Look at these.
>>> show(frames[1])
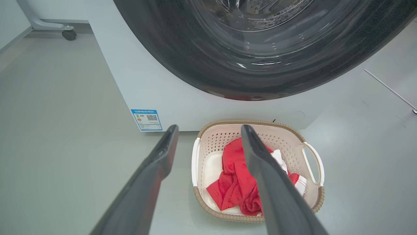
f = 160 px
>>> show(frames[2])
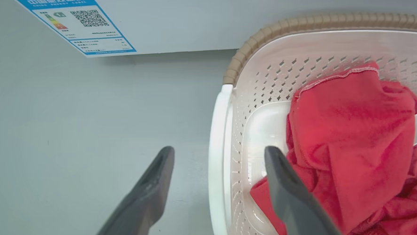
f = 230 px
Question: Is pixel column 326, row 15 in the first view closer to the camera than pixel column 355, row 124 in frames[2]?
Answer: No.

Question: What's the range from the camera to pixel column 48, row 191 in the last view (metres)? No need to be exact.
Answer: Roughly 0.29 m.

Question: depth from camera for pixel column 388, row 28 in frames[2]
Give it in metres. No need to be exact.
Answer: Roughly 0.19 m.

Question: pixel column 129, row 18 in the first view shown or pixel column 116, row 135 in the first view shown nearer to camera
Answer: Pixel column 129, row 18 in the first view shown.

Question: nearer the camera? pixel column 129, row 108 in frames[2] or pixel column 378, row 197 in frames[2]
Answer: Pixel column 378, row 197 in frames[2].

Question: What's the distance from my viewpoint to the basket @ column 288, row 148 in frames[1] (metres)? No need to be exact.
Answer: Roughly 0.46 m.

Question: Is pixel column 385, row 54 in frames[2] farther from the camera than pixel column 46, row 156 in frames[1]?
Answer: No.

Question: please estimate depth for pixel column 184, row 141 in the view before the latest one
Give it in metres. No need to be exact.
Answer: Roughly 0.56 m.

